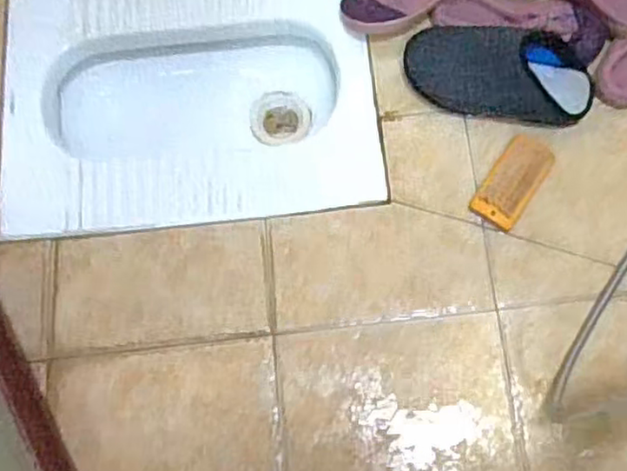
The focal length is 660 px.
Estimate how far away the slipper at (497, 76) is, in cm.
92.1
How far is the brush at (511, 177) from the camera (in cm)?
91.8
